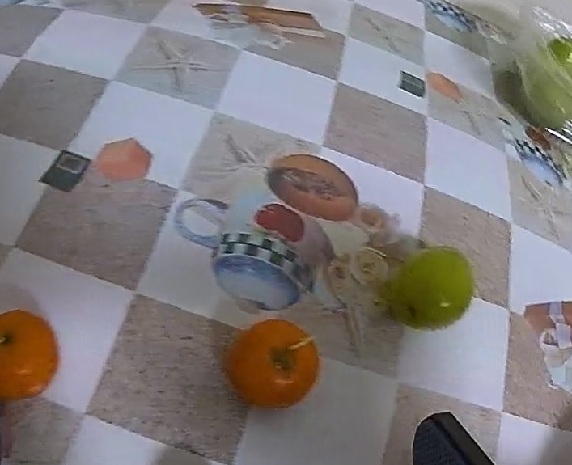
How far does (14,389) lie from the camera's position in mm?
167

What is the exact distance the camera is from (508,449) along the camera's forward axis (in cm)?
22.8

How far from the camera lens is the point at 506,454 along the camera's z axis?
0.226 meters

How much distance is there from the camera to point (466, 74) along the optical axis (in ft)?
1.244

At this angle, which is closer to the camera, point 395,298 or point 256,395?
point 256,395

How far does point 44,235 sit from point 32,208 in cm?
1.8

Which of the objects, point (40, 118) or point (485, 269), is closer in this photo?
point (40, 118)

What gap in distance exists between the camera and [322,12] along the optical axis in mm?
373

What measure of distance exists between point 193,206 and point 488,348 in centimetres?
17.7

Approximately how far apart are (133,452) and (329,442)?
0.283 ft

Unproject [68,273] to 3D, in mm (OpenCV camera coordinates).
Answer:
(-102, 19, 217)

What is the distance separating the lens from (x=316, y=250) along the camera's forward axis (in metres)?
0.257

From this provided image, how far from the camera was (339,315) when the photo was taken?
0.242 meters

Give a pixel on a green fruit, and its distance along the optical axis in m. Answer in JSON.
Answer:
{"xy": [429, 286], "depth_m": 0.226}

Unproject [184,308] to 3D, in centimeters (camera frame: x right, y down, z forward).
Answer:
(-4.7, 3.5, 22.4)

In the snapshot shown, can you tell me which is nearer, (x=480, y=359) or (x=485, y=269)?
(x=480, y=359)

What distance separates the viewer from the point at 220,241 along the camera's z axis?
0.246 m

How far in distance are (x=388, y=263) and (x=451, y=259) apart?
3.9cm
